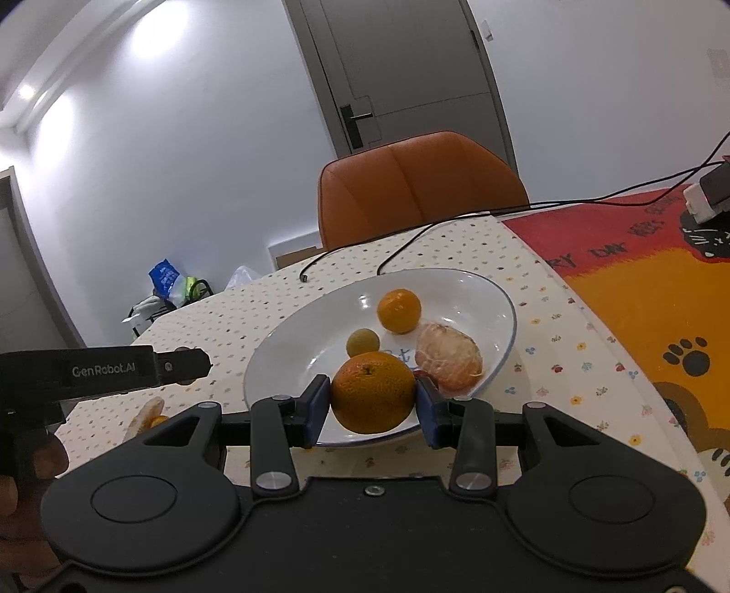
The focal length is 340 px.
Prompt: Given the peeled citrus at (448, 358) and the small mandarin at (398, 311), return the one closer to the camera.
Response: The peeled citrus.

Prompt: Which is closer: the plate at (283, 361), the point at (92, 269)?
Response: The plate at (283, 361).

Prompt: Please estimate how far the plate at (283, 361) lies from the point at (577, 152).
Response: 1177 mm.

Prompt: I'd like the distance from the camera to the point at (91, 237).
Response: 1741 mm.

Prompt: I want to know how far the point at (90, 340) is from the camera.
Response: 2106 mm.

Prompt: Looking from the camera, how much further away is the point at (577, 152) than the point at (435, 215)?
Response: 222 mm.

Prompt: need distance the small mandarin at (398, 311) to the peeled citrus at (448, 358)
Response: 81 mm.

